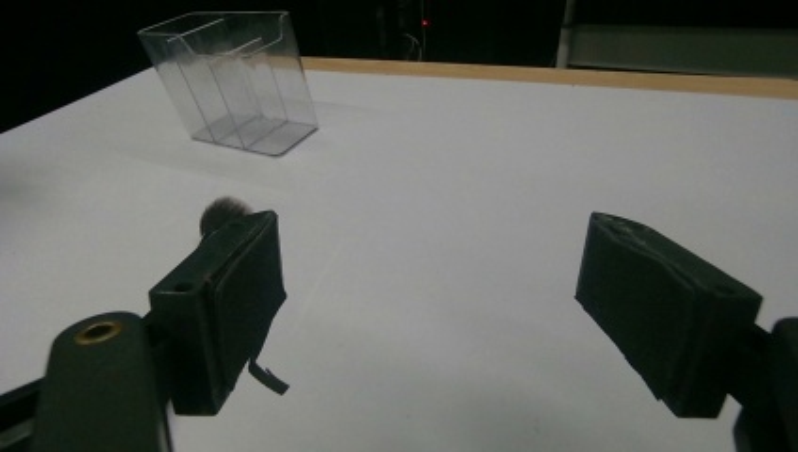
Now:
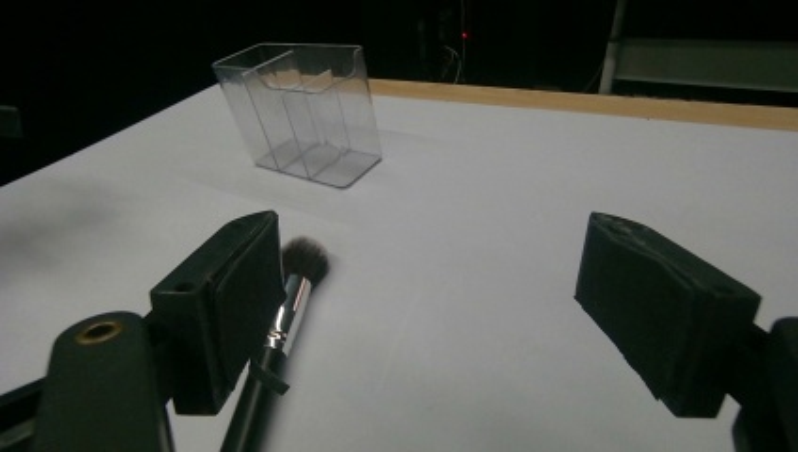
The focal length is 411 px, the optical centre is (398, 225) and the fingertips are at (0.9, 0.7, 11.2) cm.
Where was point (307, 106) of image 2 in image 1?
[237, 73]
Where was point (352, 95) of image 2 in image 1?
[283, 59]
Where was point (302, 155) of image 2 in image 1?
[237, 128]
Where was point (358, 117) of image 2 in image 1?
[292, 85]
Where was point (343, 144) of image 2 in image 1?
[279, 114]
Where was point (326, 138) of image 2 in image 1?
[261, 109]
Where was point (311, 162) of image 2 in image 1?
[247, 134]
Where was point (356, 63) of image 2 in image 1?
[283, 28]
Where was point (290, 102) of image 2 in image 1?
[219, 69]
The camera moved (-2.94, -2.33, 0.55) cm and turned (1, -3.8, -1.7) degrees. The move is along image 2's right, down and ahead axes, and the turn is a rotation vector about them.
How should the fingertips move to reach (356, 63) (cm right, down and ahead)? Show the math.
In image 1: (283, 28)
Lens distortion: small
With the camera's turn undone = (283, 28) rotated by (-1, 3.8, 1.7) degrees = (318, 37)
Parallax in x = 318 - 356 = -38 px
Pixels from centre = 318 - 398 = -80 px
Depth = (focal length · move right - pixels from centre · move ahead) / parallax = (411 · (-2.94) - (-80) · 0.55) / (-38) = (-1208.34 - (-44)) / (-38) = -1164.34 / (-38) = 30.6 cm
Right of the camera ≈ -3.1 cm
Down from the camera ≈ -12.2 cm
From the fingertips = (right, down, depth) - fingertips = (-3.1, -12.2, 30.6) - (0.9, 0.7, 11.2) = (-4.0, -12.9, 19.4) cm
Would the fingertips close on that exact spot? no
